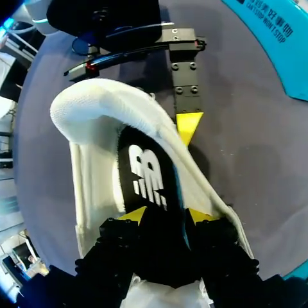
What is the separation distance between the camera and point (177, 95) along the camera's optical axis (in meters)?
0.096

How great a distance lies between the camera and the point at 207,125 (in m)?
0.146

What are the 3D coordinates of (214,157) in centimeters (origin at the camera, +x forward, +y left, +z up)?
(14.3, -6.9, -0.4)

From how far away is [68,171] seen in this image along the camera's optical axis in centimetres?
17.5

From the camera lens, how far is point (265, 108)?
0.132 m

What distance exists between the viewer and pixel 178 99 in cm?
9.6

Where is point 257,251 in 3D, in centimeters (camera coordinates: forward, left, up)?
(12.1, -15.7, -15.4)

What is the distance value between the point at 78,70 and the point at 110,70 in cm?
8.9

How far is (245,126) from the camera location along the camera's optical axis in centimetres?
13.7

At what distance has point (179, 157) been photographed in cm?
8.4

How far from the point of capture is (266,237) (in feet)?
0.396

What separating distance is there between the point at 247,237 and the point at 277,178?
0.306 ft

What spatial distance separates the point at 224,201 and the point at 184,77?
0.460 feet

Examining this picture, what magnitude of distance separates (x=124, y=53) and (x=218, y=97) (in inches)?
4.68

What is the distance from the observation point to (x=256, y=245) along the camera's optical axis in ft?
0.403

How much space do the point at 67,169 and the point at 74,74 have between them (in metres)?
0.137

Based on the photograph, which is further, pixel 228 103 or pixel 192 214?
pixel 228 103

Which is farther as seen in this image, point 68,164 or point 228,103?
point 68,164

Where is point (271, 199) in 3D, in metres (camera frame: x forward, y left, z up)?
(0.125, -0.160, -0.062)

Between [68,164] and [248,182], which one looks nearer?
[248,182]

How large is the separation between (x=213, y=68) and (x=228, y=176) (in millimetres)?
145
